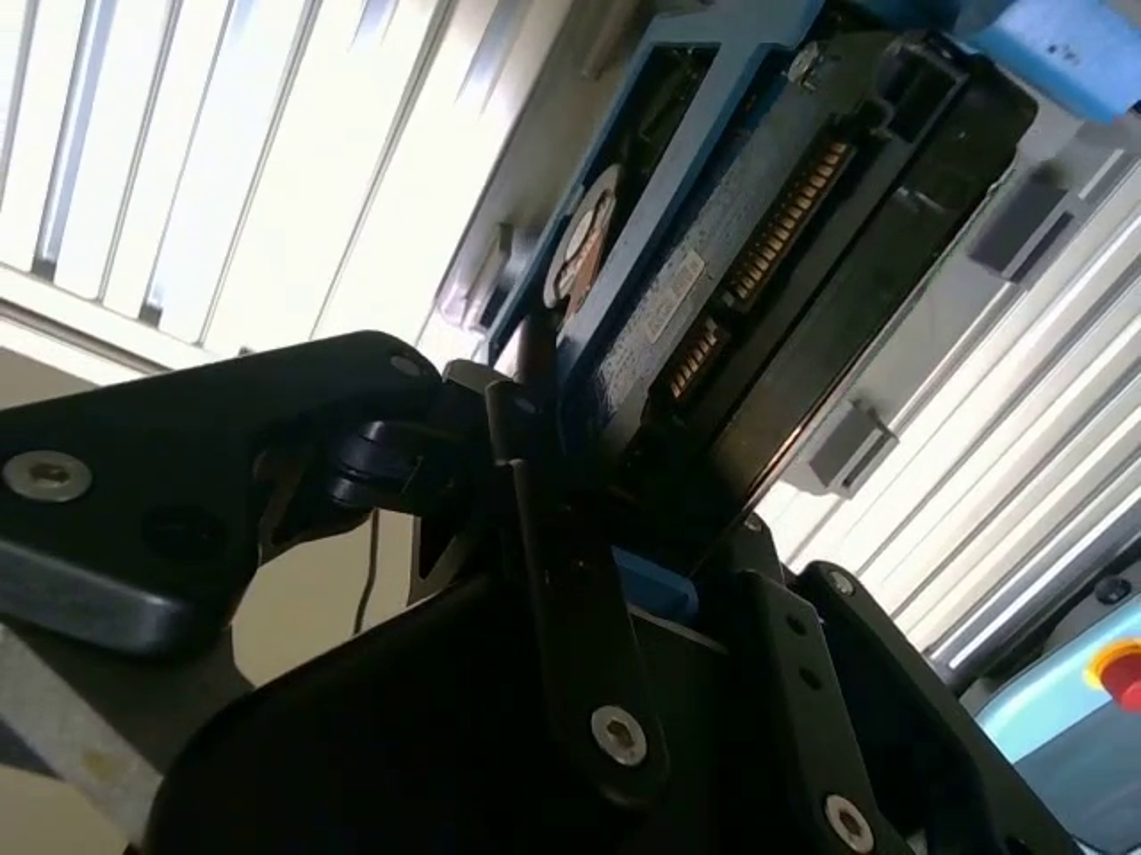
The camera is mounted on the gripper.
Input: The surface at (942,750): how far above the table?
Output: 22.2 centimeters
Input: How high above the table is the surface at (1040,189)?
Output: 1.6 centimeters
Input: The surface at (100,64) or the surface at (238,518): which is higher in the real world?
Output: The surface at (238,518)
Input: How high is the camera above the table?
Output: 27.8 centimeters
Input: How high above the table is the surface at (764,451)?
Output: 19.1 centimeters
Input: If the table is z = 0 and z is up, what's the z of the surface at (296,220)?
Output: 0.0 centimeters
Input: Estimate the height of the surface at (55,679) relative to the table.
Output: 23.6 centimeters
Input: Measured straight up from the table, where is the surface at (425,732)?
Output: 23.4 centimeters
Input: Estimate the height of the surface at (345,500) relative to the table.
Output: 19.5 centimeters
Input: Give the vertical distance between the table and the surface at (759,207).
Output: 17.3 centimeters
